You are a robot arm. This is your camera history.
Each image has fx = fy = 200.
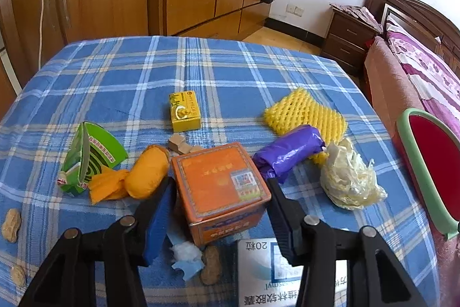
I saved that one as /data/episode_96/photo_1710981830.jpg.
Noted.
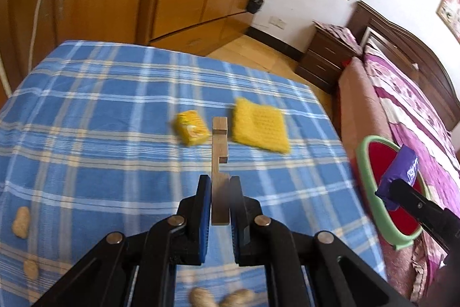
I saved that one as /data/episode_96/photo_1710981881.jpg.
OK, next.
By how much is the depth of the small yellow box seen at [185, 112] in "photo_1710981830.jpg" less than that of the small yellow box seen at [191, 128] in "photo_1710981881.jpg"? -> 1.8 inches
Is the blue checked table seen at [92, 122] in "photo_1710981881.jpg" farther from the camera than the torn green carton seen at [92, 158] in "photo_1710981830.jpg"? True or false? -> True
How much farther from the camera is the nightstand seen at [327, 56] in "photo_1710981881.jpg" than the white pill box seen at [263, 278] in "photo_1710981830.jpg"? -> 58.3 inches
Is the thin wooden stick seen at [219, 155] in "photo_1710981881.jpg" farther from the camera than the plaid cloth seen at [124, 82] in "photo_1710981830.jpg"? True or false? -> False
